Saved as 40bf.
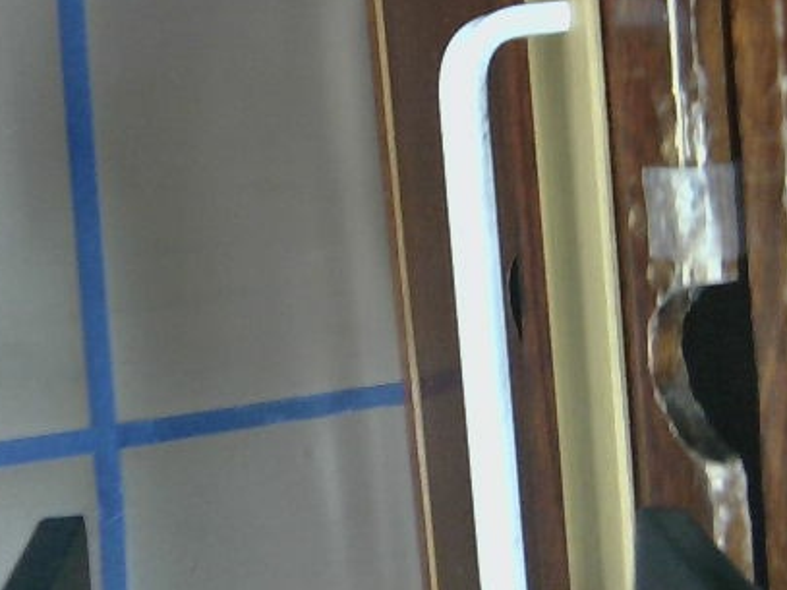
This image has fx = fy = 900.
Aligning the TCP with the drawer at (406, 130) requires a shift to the right.
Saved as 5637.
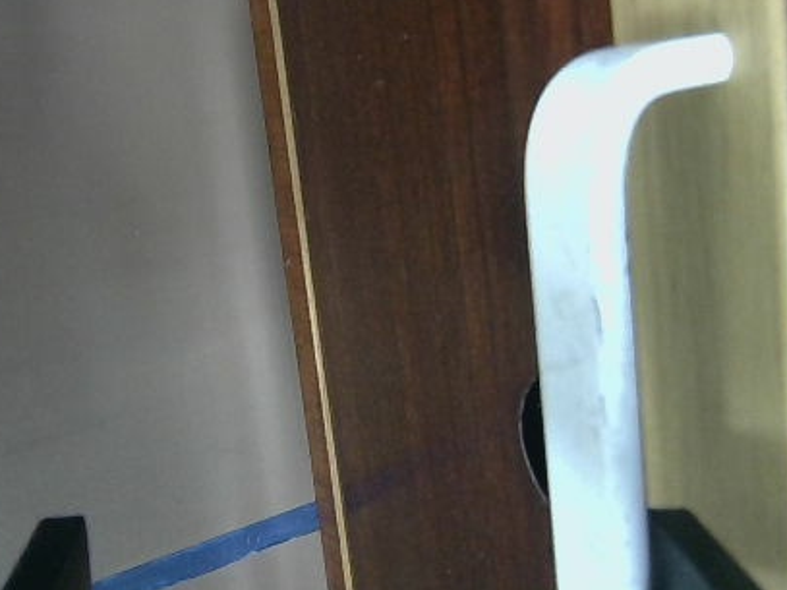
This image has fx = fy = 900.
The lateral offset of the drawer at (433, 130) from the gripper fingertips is 21 millimetres to the right.
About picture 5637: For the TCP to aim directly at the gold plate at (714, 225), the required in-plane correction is 55 millimetres to the right and 57 millimetres up.
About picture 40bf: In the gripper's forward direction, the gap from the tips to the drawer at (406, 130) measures 202 millimetres.
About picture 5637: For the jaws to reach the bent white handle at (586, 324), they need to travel 31 millimetres to the right, 44 millimetres up and 26 millimetres back.
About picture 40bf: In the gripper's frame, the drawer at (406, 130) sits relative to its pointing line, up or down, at 67 millimetres up.
